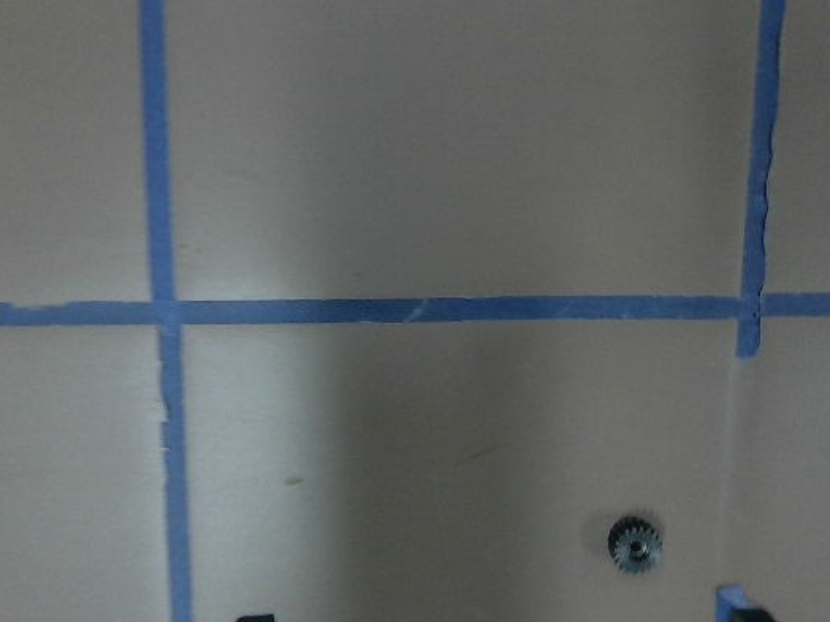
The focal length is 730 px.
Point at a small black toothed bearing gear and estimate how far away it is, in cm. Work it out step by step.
Pixel: (634, 538)
Opposite edges: (635, 516), (635, 573)
Size in pixels = 573 − 516 = 57 px
Actual size ≈ 2.3 cm
Depth = focal length × actual size / size in pixels = 730 × 2.3 / 57 = 29.5 cm
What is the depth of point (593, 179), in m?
0.254
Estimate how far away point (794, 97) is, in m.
0.251
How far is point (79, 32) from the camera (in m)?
0.246
